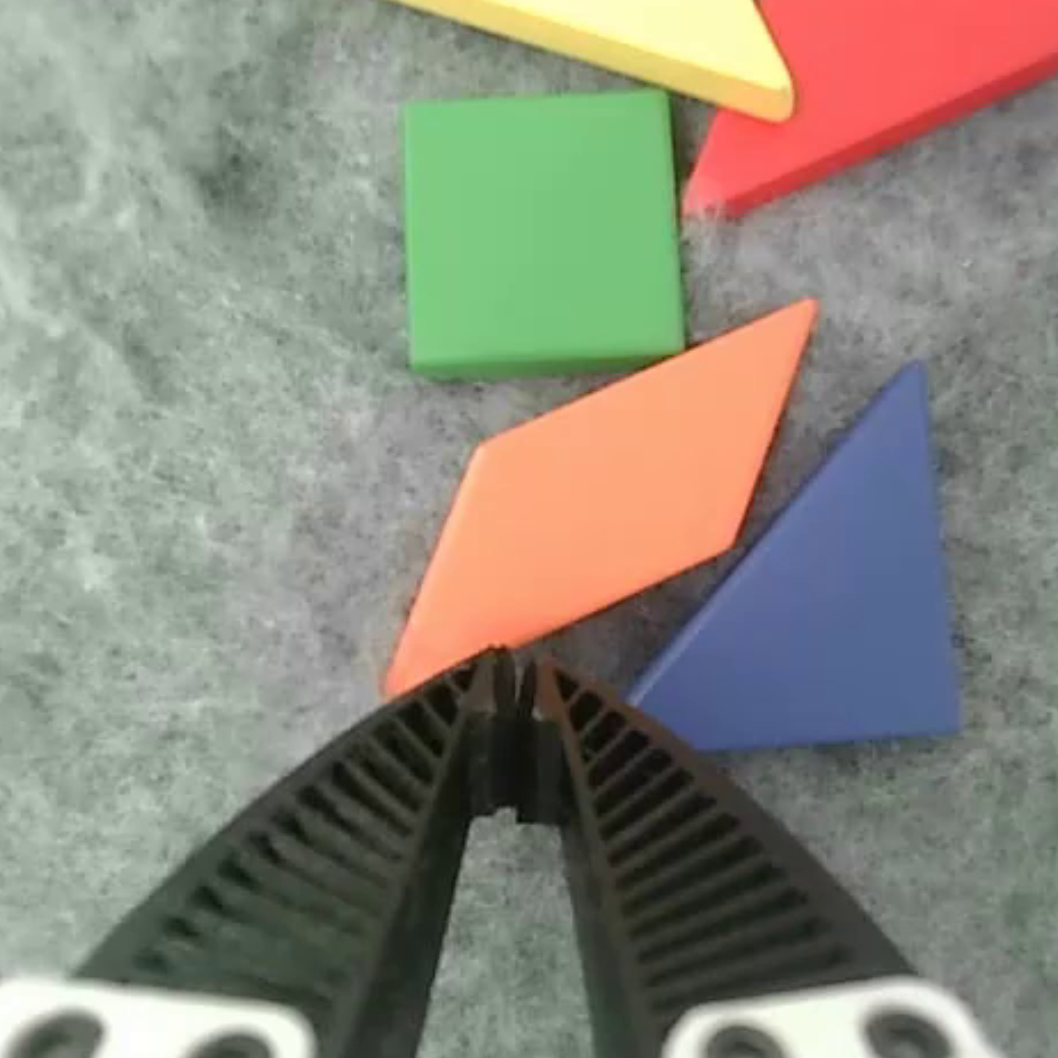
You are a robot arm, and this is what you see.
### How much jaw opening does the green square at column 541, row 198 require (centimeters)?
3.6

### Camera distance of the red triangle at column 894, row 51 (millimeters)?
140

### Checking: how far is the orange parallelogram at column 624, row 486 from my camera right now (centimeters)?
13.4

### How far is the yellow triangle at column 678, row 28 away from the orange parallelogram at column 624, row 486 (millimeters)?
60

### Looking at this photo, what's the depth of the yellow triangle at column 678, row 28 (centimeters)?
13.6

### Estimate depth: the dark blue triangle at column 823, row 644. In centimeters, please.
13.2

